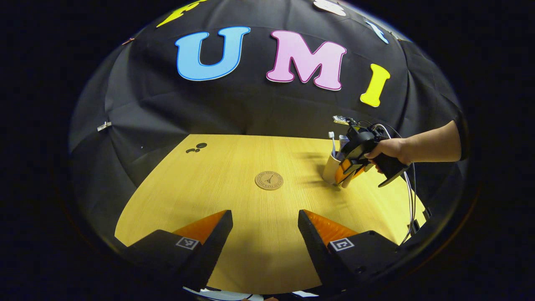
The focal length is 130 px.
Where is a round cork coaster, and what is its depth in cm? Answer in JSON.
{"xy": [269, 180], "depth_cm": 41.8}
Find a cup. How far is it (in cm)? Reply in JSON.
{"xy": [331, 169], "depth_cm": 39.3}
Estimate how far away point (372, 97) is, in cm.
49.8
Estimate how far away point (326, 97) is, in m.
0.529
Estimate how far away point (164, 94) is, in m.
0.430
